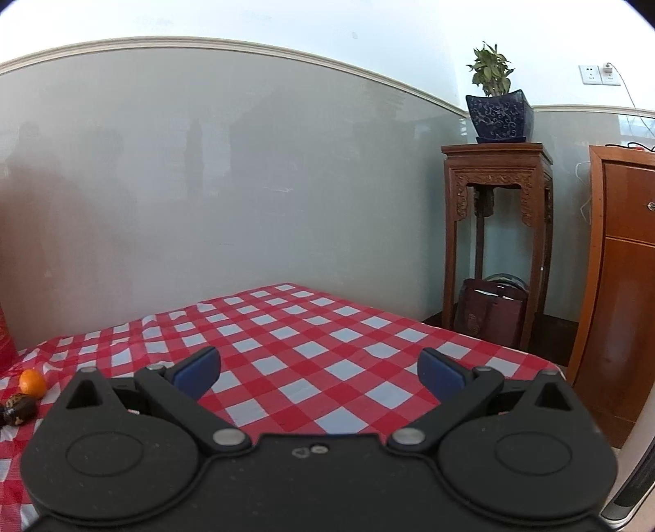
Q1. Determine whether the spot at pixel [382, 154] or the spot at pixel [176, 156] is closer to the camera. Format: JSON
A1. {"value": "spot at pixel [176, 156]"}

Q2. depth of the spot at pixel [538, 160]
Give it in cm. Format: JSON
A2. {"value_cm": 59.5}

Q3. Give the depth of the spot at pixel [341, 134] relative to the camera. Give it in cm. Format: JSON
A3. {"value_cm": 70.8}

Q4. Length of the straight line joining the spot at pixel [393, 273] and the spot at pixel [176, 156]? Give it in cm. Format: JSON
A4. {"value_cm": 66.7}

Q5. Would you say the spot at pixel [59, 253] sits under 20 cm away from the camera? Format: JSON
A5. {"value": false}

